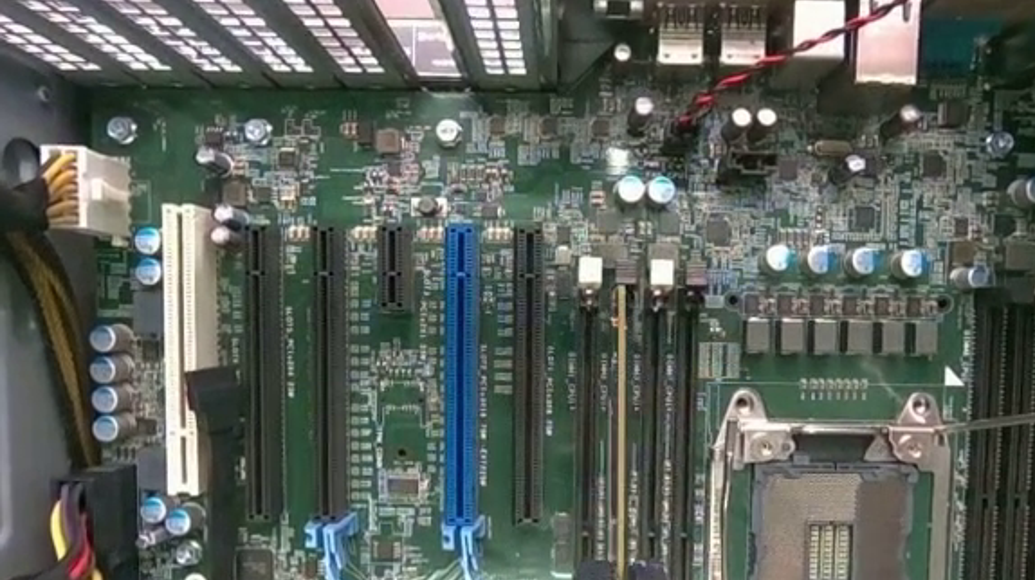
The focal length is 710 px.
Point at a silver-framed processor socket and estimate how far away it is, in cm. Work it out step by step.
Pixel: (830, 528)
Edges: (708, 528), (947, 535)
Span in pixels = √((947 - 708)² + (535 - 528)²) = 239 px
Actual span ≈ 7.7 cm
Depth = focal length · actual span / span in pixels = 710 · 7.7 / 239 = 22.9 cm
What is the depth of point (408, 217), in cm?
21.9
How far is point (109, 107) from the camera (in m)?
0.216
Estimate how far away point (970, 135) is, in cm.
22.0
